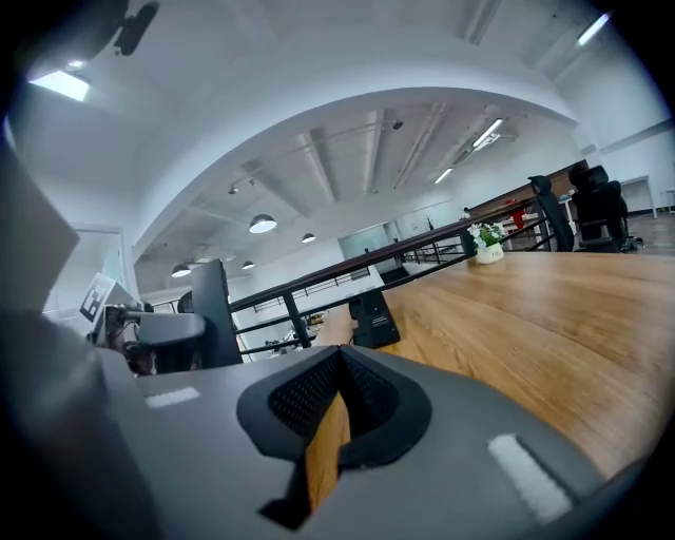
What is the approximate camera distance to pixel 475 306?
1.197 ft

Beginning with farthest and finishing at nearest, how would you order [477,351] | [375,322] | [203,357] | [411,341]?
[375,322], [411,341], [477,351], [203,357]

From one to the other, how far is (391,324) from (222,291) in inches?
14.87

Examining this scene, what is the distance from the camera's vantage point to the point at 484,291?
1.344ft

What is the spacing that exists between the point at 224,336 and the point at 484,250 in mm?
924

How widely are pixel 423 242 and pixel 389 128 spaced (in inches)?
135.49

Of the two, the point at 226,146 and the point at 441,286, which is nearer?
the point at 441,286

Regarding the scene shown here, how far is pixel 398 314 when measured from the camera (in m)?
0.527

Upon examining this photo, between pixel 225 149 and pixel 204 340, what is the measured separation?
5.312ft

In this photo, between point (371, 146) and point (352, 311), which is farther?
point (371, 146)

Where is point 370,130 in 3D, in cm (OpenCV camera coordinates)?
(62.4, -282.3, 269.0)

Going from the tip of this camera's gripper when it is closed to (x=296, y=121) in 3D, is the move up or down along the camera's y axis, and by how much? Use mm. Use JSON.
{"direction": "up", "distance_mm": 1208}

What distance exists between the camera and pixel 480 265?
649 mm

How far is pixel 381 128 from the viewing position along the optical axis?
2.644m

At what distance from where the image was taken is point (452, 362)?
0.232 meters

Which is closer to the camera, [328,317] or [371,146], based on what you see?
[328,317]

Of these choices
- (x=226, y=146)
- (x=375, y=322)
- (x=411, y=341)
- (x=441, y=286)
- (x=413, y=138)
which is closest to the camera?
(x=411, y=341)

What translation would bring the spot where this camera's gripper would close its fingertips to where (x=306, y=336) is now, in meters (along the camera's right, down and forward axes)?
(-0.227, 0.431, 0.924)

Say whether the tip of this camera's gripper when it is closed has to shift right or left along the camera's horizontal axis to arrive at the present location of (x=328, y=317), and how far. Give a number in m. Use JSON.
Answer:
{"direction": "left", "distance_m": 0.051}

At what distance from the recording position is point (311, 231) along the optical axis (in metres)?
5.828

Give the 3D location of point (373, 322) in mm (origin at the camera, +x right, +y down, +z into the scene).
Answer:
(92, 154, 421)

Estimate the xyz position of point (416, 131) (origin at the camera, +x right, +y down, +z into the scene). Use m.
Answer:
(1.798, -3.223, 2.920)

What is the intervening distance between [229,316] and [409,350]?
1.160 feet

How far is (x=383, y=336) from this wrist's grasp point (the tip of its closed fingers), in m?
0.315

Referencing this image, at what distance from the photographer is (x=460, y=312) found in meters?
0.374

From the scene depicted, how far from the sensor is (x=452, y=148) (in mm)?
3455

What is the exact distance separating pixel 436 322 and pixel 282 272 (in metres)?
6.056
